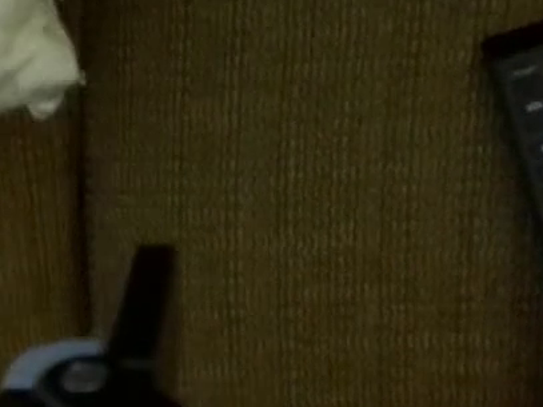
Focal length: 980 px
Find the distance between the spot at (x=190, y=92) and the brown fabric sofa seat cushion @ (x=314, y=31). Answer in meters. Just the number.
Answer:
0.056
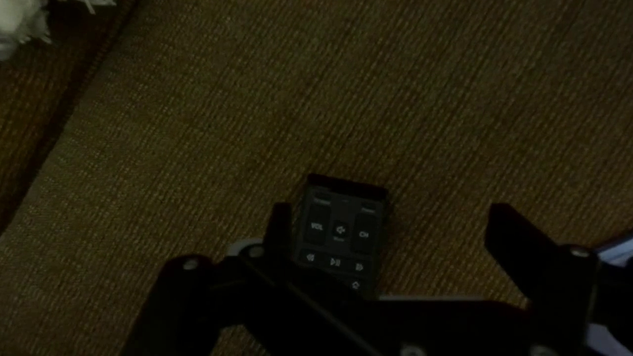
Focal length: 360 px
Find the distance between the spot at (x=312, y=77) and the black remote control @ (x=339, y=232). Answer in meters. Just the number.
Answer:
0.089
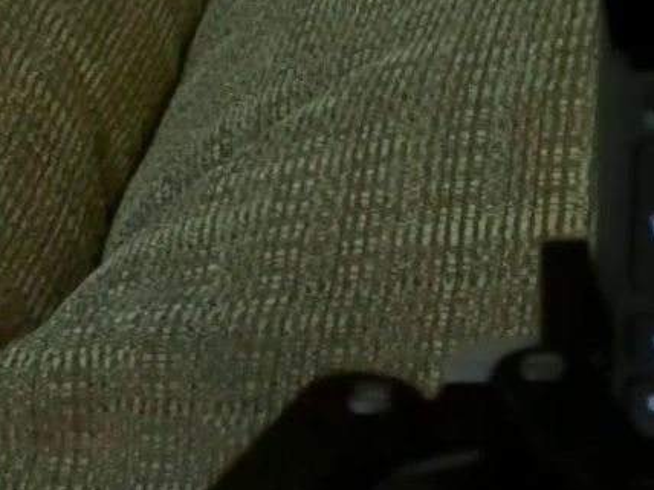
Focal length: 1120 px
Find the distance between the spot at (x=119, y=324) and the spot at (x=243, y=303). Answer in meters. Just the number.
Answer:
0.031
